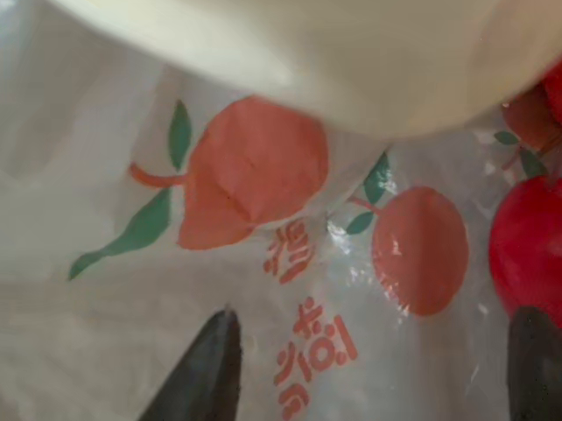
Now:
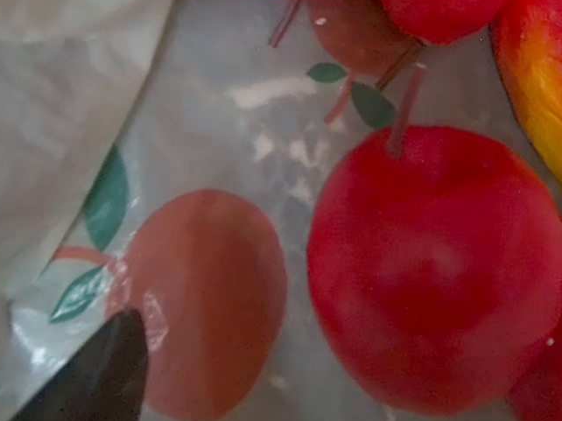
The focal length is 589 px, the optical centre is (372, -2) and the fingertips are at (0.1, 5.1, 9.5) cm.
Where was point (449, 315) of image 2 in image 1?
out of view
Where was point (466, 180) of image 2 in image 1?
out of view
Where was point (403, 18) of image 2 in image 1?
[560, 114]
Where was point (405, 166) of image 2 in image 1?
[554, 197]
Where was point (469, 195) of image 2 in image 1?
out of view
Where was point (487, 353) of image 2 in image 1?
out of view
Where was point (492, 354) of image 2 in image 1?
out of view
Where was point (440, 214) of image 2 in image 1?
out of view
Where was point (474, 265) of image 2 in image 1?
out of view
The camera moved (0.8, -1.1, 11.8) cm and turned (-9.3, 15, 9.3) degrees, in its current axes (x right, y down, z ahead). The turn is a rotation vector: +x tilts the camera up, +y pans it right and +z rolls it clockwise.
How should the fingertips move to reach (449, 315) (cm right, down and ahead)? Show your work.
In image 1: out of view, so can't triangulate
Depth by eye ≈ 12.7 cm
Right of the camera ≈ 1.7 cm
Down from the camera ≈ 6.4 cm
Offset = (right, down, depth) - fingertips = (1.7, 6.4, 12.7) - (0.1, 5.1, 9.5) = (1.6, 1.3, 3.2) cm
Between the fingers? no
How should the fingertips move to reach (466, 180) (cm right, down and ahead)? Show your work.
In image 1: out of view, so can't triangulate
Depth by eye ≈ 13.9 cm
Right of the camera ≈ 2.2 cm
Down from the camera ≈ 4.0 cm
Offset = (right, down, depth) - fingertips = (2.2, 4.0, 13.9) - (0.1, 5.1, 9.5) = (2.1, -1.1, 4.4) cm
Between the fingers? no
